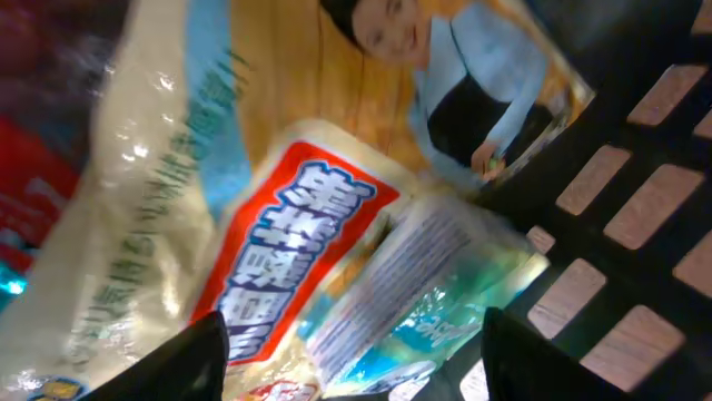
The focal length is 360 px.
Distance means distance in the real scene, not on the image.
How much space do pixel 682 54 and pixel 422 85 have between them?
0.09 m

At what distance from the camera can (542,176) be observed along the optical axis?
0.13 meters

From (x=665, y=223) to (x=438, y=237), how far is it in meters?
0.06

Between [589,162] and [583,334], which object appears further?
[589,162]

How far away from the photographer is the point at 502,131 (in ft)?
0.34

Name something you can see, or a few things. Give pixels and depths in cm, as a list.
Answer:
- glossy snack packet (302,224): 10.1 cm

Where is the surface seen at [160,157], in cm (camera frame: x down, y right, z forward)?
(-0.9, -4.2, 7.6)

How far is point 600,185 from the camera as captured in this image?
0.12m

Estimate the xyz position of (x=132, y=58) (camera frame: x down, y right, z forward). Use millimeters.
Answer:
(-28, -44, 69)

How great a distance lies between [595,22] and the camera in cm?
12.9

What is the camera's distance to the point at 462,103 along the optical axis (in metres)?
0.09

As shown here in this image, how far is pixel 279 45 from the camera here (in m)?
0.07

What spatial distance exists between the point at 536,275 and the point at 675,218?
42mm

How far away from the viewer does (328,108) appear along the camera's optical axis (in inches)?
3.19

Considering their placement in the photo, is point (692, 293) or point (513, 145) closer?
point (692, 293)

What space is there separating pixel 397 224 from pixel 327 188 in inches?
1.05

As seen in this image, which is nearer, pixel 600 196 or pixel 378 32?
pixel 378 32

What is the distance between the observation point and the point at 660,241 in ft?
0.32
